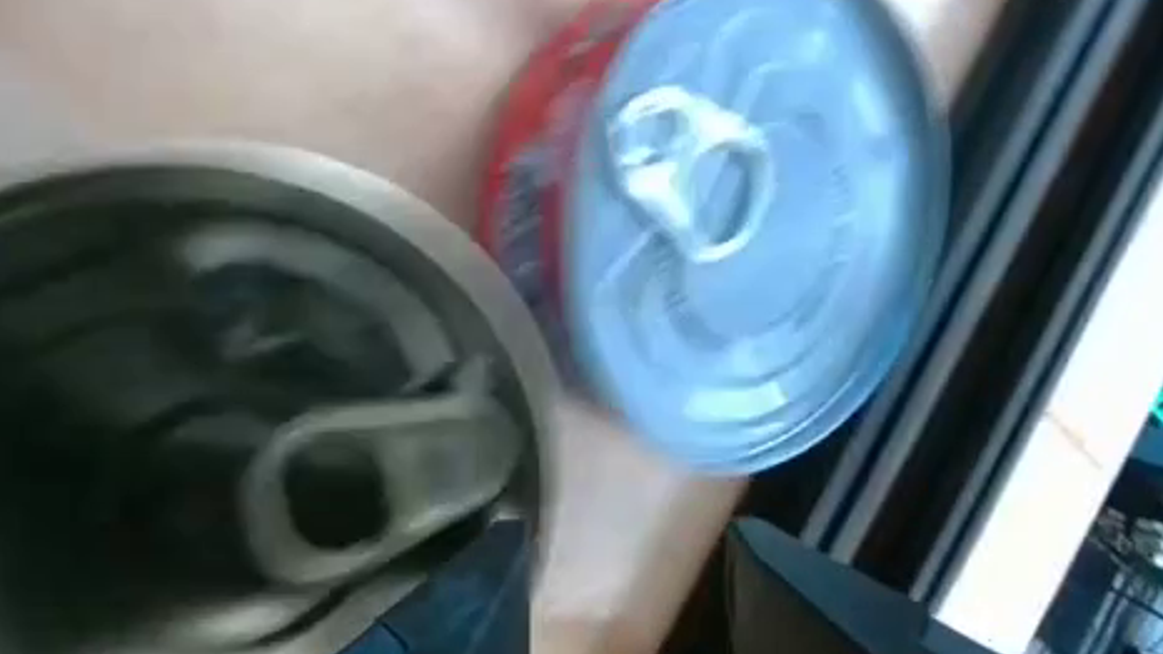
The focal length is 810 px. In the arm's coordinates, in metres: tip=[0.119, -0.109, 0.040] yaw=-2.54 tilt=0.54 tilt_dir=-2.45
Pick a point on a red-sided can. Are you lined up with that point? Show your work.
Red-sided can: pixel (737, 200)
Going straight down, the gripper lands at: (521, 468)
Offset right in the picture ≈ 0.035 m
Offset up in the picture ≈ 0.044 m
Picture right, in the arm's axes = (cos(yaw), sin(yaw)) = (cos(-2.54), sin(-2.54)) = (-0.824, -0.566)
Picture up, in the arm's axes = (-sin(yaw), cos(yaw)) = (0.566, -0.824)
Move = offset right * picture right + offset up * picture up = 0.035 * (-0.824, -0.566) + 0.044 * (0.566, -0.824) = (-0.004, -0.056) m
Target = tip + move = (0.119, -0.109) + (-0.004, -0.056) = (0.115, -0.165) m
Length of the move = sqrt((-0.004)^2 + (-0.056)^2) = 0.056 m
Lined up (within 0.02 m)? 0.056 >= 0.02, so no
